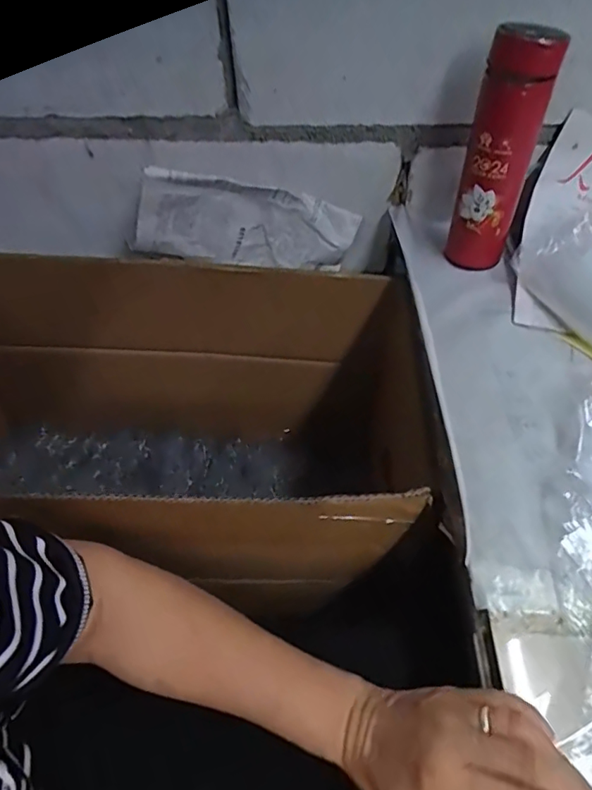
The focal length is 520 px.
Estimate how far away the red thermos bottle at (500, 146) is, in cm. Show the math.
Endpoints: (537, 24), (458, 267)
Actual span ≈ 26.3 cm
Span in the image = √((537 - 458)² + (267 - 24)²) = 256 px
Distance from the camera = focal length · actual span / span in the image = 520 · 26.3 / 256 = 53.4 cm
